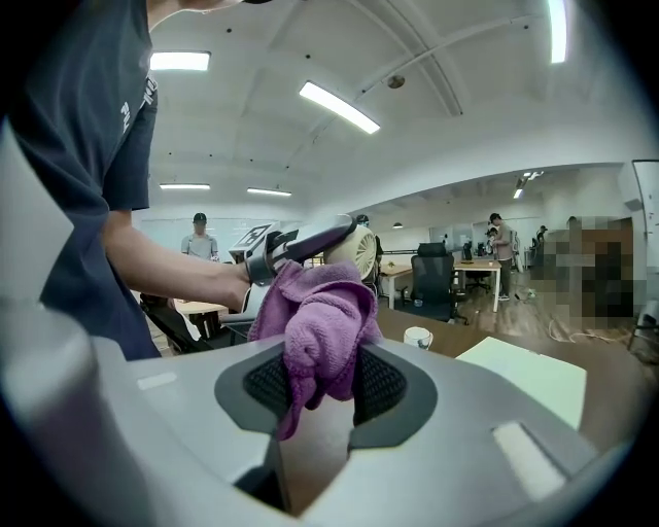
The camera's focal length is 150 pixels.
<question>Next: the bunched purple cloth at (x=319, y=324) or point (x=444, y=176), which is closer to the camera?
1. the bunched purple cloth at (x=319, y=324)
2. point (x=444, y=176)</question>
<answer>1</answer>
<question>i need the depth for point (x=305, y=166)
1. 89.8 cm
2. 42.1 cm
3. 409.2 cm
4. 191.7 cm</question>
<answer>3</answer>
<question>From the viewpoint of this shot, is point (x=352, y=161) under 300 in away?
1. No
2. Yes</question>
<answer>2</answer>
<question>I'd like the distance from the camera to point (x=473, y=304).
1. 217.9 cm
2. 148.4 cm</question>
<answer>1</answer>
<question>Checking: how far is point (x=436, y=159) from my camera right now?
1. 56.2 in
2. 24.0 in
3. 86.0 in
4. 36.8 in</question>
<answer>3</answer>
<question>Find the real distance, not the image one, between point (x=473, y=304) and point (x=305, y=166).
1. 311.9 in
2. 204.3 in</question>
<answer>2</answer>
